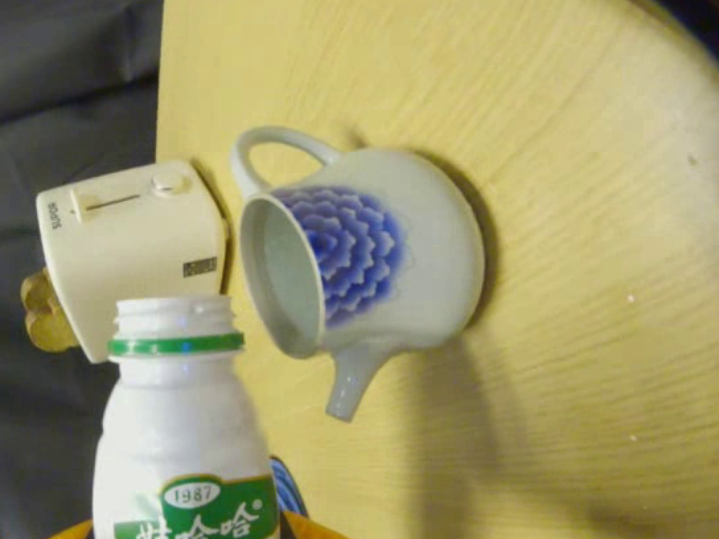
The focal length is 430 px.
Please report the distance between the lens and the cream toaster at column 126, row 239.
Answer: 0.314 metres
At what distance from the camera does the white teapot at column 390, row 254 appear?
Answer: 0.123 metres
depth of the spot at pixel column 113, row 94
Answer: 0.496 metres
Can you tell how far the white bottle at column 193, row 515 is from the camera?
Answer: 0.084 metres
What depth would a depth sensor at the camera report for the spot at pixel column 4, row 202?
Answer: 0.488 metres
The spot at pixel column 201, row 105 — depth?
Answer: 0.339 metres
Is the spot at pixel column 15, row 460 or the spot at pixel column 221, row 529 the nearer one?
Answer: The spot at pixel column 221, row 529
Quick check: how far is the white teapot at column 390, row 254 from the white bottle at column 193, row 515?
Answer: 0.097 metres
